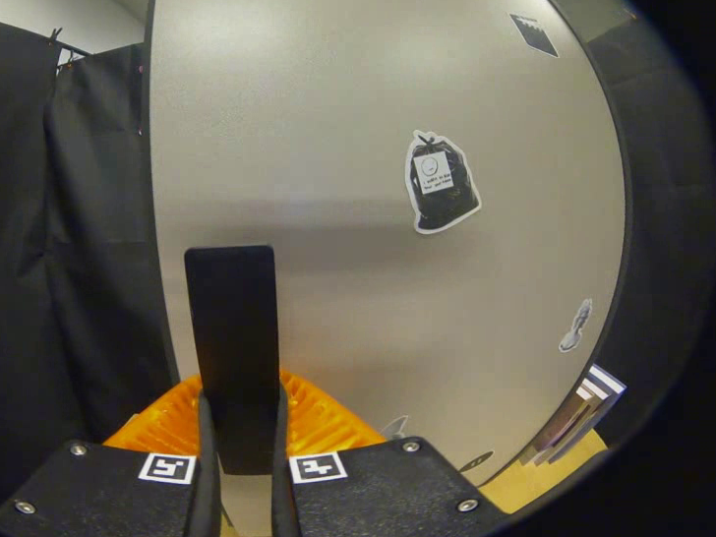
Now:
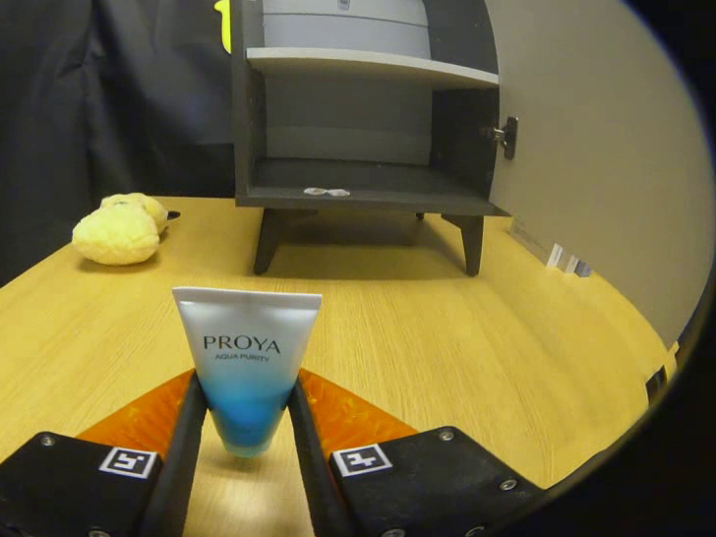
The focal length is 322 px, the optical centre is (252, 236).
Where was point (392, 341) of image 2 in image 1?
out of view
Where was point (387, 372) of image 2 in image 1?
out of view
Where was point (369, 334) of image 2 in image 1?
out of view
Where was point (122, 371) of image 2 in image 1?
out of view
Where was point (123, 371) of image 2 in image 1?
out of view
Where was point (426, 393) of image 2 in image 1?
out of view
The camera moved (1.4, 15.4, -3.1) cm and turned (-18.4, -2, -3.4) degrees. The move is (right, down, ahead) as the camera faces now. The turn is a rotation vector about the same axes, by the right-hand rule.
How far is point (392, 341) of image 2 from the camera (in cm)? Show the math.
In image 1: out of view, so can't triangulate
Estimated depth ≈ 13.3 cm
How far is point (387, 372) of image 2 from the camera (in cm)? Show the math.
In image 1: out of view, so can't triangulate
Estimated depth ≈ 11.7 cm
